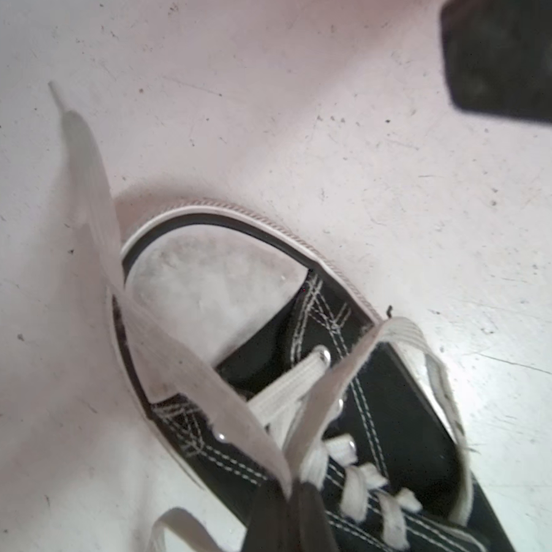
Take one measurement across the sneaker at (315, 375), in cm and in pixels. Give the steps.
Physical size ≈ 8.2 cm
Opposite edges: (212, 492), (373, 310)
Size in pixels = √((373 - 212)² + (492 - 310)²) = 243 px
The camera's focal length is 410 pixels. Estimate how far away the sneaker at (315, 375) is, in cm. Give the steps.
Depth = focal length × physical size / size in pixels = 410 × 8.2 / 243 = 13.8 cm
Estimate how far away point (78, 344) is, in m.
0.162
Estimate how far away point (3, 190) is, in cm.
16.3
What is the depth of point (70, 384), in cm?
16.1
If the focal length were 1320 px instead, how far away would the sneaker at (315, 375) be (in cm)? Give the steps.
Depth = focal length × physical size / size in pixels = 1320 × 8.2 / 243 = 44.5 cm
